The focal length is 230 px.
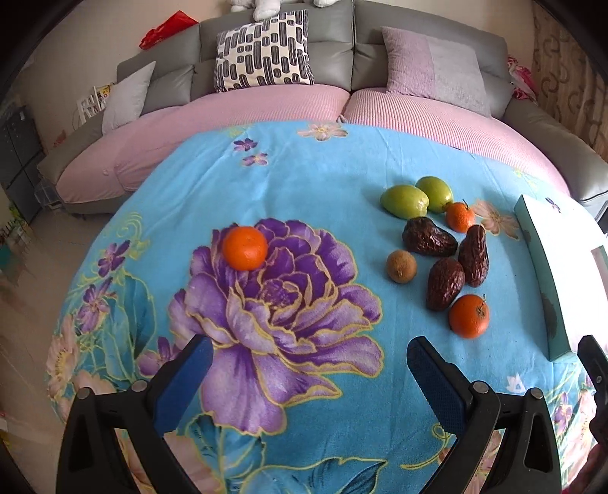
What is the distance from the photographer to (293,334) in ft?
0.541

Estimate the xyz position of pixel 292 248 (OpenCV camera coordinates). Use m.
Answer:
(-0.014, -0.018, 0.208)

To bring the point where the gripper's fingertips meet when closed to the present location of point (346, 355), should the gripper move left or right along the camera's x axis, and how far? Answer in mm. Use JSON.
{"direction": "right", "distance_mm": 27}

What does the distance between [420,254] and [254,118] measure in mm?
483

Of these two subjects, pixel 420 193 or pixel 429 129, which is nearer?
pixel 420 193

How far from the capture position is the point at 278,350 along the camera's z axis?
0.517ft

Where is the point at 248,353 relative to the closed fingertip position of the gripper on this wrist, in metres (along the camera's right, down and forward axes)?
(-0.043, 0.027, 0.025)

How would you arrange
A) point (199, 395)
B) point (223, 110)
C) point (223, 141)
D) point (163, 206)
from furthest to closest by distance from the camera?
point (223, 110), point (223, 141), point (163, 206), point (199, 395)

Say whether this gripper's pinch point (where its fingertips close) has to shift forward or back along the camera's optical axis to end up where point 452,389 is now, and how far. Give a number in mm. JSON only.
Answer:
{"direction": "back", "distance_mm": 69}

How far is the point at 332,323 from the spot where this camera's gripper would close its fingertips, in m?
0.042

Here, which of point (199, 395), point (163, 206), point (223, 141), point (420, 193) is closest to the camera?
point (199, 395)

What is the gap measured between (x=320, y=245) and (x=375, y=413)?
0.477 ft

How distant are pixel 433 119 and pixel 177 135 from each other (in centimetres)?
67.0

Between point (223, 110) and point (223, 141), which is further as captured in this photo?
point (223, 110)

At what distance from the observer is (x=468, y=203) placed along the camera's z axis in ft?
0.812

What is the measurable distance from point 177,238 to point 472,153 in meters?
0.514

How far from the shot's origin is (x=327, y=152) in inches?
12.26

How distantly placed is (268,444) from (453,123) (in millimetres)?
686

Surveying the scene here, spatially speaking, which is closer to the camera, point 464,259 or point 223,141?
point 464,259

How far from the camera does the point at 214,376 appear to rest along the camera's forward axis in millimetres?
146

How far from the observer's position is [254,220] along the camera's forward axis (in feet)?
0.761

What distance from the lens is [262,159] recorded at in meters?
0.307

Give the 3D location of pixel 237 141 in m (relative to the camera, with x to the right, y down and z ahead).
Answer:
(-0.121, -0.217, 0.347)

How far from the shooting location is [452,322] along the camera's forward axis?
0.152m

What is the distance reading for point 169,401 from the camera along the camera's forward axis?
0.200ft

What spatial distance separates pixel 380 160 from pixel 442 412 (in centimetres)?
31.9

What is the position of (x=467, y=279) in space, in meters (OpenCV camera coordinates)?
(0.137, 0.009, 0.166)
